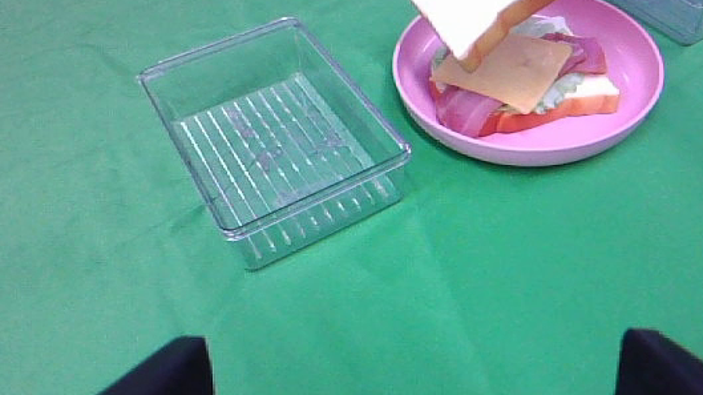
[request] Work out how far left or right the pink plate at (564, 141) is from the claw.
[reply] right by 12.1 cm
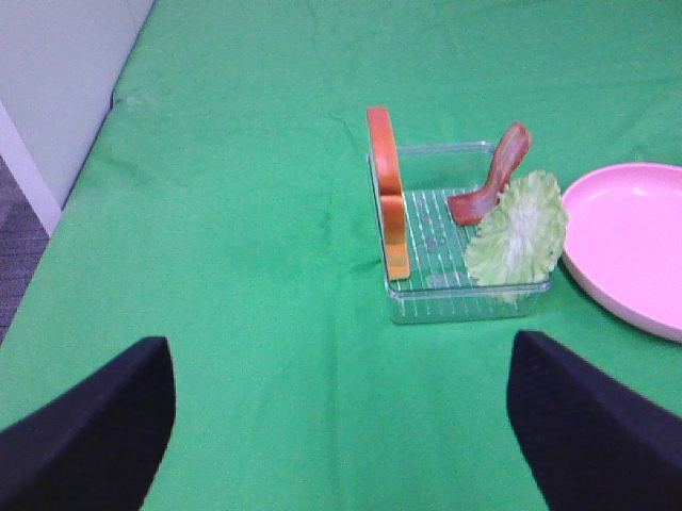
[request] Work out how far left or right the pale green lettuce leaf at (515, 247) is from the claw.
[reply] right by 16.2 cm
